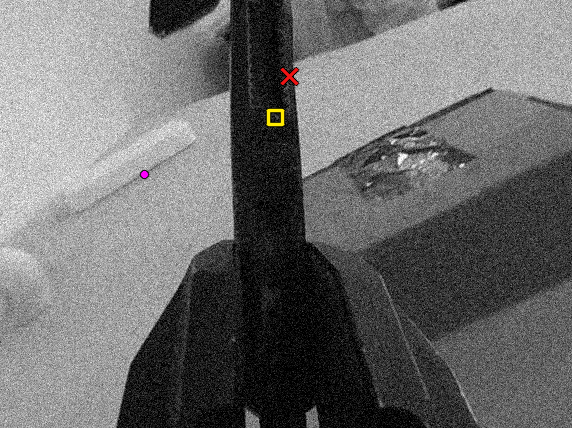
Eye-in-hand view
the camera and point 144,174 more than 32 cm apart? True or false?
True.
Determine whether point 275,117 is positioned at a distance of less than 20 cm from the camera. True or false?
True.
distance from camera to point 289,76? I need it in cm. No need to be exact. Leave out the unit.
11
